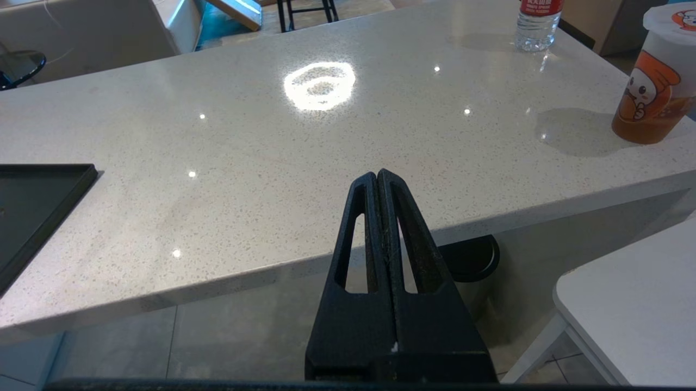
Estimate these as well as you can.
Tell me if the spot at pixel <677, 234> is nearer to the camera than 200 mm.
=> no
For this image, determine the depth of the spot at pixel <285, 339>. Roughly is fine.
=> 1091 mm
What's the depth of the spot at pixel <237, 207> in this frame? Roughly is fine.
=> 414 mm
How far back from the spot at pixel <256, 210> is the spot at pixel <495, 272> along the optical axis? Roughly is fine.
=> 487 mm
